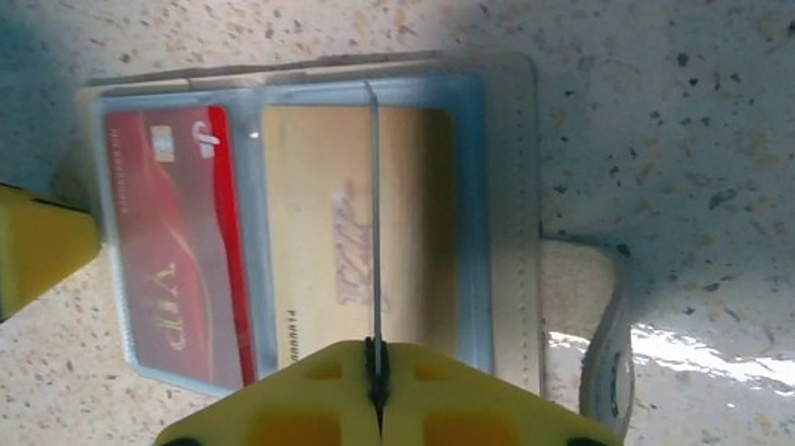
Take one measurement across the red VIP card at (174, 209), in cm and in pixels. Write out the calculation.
Real span: about 8.5 cm
Edge pixels: (164, 110), (193, 378)
Apparent span = sqrt((193 - 164)^2 + (378 - 110)^2) = 270 px
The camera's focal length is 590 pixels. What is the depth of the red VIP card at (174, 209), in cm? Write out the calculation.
Distance = focal length * real span / apparent span = 590 * 8.5 / 270 = 18.6 cm
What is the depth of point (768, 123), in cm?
10.7
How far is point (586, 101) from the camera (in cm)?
12.2
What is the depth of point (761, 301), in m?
0.112
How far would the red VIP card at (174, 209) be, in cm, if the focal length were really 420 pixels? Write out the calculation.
Distance = focal length * real span / apparent span = 420 * 8.5 / 270 = 13.2 cm
